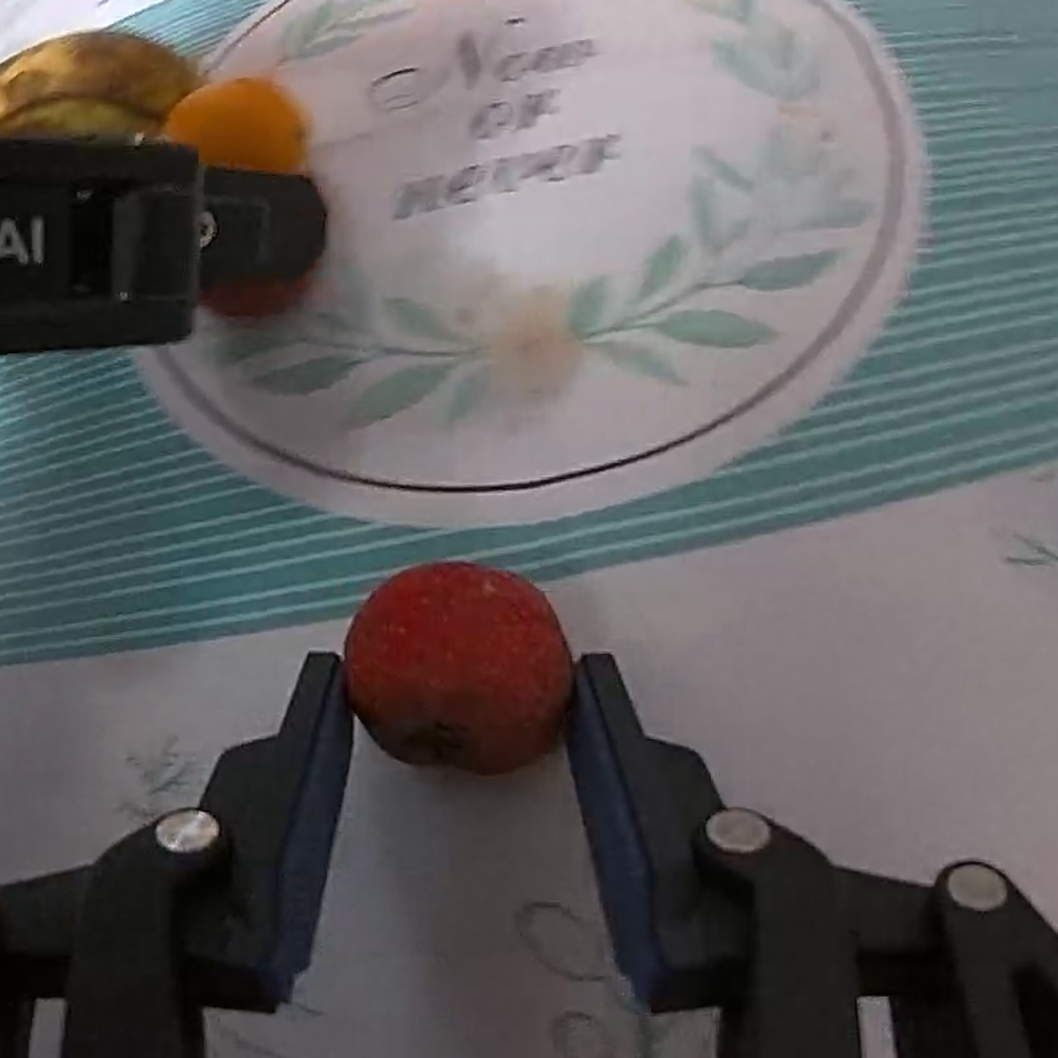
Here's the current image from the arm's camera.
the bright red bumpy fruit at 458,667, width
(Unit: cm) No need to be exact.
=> approximately 3 centimeters
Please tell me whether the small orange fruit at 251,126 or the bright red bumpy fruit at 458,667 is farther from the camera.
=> the small orange fruit
